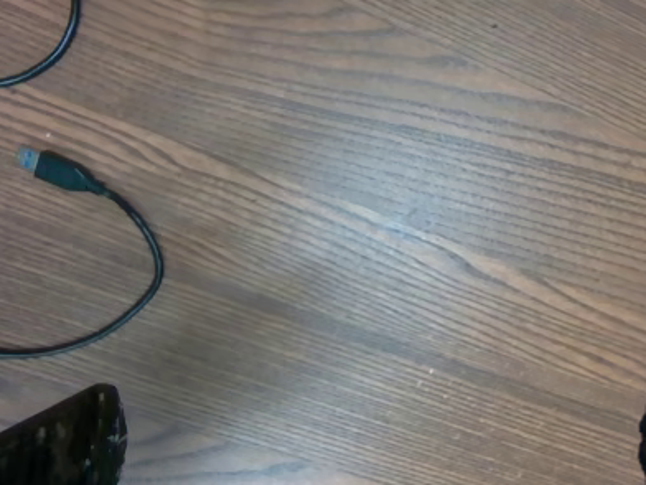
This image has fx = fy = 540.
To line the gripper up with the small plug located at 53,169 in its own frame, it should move 18.8 cm left and 2.9 cm down.
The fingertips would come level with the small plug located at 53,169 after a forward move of 21.1 cm.
